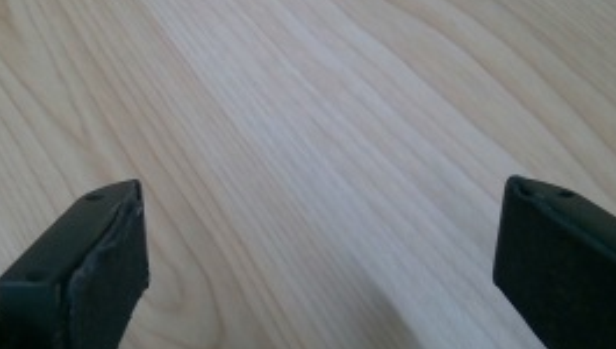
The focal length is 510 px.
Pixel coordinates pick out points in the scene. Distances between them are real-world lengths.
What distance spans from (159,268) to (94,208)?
0.165 ft

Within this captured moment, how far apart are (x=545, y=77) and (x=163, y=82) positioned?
0.401 feet

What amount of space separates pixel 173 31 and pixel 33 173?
6.1 cm

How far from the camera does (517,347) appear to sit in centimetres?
13.3

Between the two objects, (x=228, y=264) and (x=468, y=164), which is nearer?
(x=228, y=264)

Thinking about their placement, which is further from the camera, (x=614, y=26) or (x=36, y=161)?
(x=614, y=26)

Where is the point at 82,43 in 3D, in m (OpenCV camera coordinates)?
(-0.070, -0.041, 0.152)

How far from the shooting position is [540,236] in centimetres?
8.7

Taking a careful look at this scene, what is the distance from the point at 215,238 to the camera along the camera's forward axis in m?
0.133

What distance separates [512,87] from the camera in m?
0.166

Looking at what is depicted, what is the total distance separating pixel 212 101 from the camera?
0.491 feet

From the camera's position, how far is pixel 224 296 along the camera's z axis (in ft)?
0.419

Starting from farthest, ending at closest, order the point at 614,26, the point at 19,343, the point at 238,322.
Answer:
the point at 614,26, the point at 238,322, the point at 19,343

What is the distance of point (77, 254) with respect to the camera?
0.222 ft

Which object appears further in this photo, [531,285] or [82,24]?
[82,24]

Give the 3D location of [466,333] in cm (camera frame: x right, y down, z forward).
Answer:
(4.1, 4.1, 13.3)

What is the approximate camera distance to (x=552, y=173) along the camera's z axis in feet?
0.510

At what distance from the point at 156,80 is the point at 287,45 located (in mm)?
42

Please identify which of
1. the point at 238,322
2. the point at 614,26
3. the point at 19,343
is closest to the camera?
the point at 19,343

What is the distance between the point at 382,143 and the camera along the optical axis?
0.152m

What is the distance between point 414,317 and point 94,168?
9.5 centimetres

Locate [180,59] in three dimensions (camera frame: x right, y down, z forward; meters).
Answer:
(-0.040, -0.036, 0.154)
